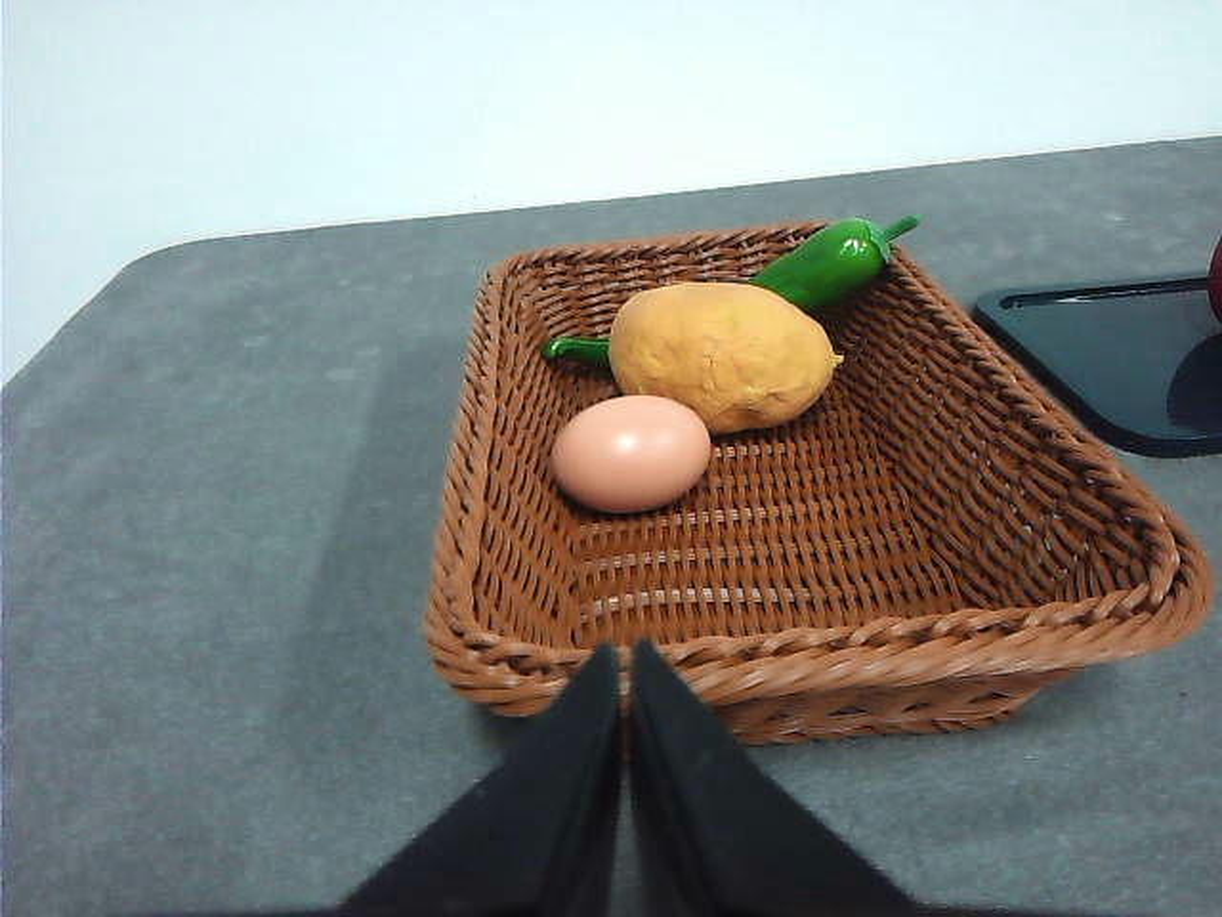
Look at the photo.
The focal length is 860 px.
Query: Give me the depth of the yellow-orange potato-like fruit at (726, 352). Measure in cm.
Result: 34
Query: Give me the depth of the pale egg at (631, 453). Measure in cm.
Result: 31
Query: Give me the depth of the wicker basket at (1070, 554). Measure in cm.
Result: 25
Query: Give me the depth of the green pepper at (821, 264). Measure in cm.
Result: 39
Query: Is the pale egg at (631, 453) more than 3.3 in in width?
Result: no
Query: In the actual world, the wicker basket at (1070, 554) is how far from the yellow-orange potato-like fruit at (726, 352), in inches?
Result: 6
